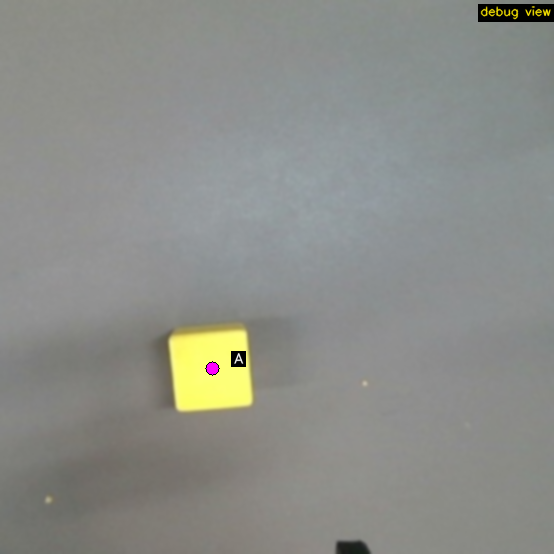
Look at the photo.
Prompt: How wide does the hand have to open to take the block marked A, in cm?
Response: 5.0 cm

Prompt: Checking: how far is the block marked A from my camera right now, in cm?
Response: 35.6 cm

